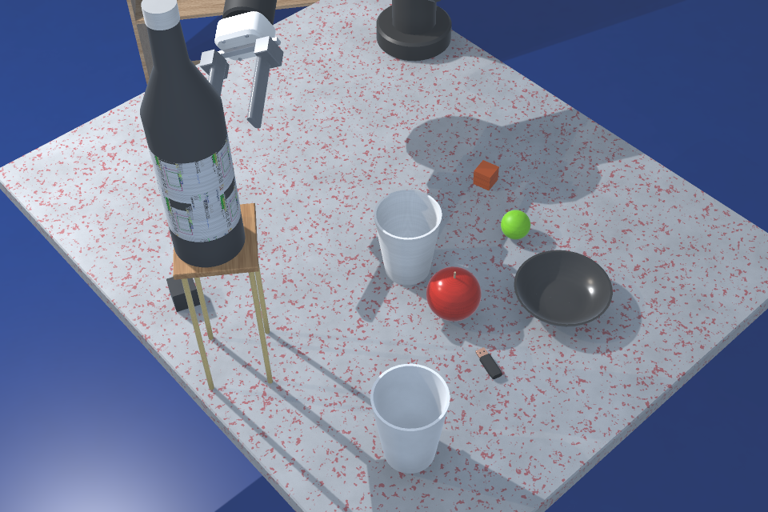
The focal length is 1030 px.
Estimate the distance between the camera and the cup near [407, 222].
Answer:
1.34 m.
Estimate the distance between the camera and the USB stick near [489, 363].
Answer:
1.25 m.
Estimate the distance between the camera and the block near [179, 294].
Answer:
1.29 m.
